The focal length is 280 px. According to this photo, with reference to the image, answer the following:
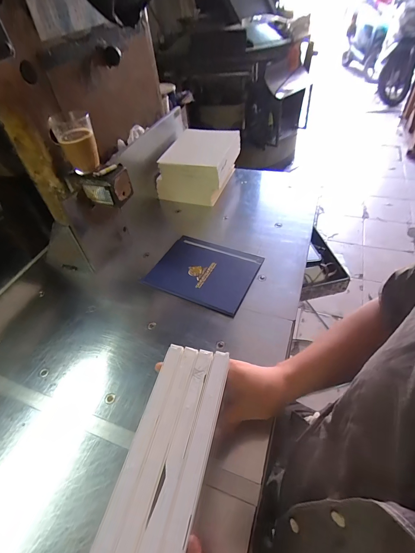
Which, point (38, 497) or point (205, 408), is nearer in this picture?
point (205, 408)

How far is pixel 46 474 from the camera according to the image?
37.8 centimetres

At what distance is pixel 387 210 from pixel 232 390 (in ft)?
6.052

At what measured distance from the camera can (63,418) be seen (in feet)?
1.395

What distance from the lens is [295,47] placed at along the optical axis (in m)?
1.811

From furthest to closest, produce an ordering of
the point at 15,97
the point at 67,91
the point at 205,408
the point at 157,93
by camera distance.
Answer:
the point at 157,93 > the point at 67,91 > the point at 15,97 > the point at 205,408

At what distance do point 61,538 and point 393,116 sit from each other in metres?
2.794

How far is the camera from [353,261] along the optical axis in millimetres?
1581

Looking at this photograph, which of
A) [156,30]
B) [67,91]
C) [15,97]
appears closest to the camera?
[15,97]

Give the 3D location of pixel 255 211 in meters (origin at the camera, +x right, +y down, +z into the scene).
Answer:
(0.121, -0.165, 0.721)

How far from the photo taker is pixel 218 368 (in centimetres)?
29.3

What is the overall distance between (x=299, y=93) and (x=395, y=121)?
732 millimetres

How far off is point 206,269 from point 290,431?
0.332 m

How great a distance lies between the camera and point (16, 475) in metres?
0.379

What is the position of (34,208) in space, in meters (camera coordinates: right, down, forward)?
(-0.403, -0.159, 0.662)

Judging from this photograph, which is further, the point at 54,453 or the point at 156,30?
the point at 156,30

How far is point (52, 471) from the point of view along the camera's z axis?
380mm

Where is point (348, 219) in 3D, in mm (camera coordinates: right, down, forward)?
(892, -359, 1798)

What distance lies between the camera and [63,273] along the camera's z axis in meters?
0.656

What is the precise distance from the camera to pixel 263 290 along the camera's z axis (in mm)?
561

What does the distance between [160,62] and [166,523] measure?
2.477m

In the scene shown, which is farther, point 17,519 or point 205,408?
point 17,519
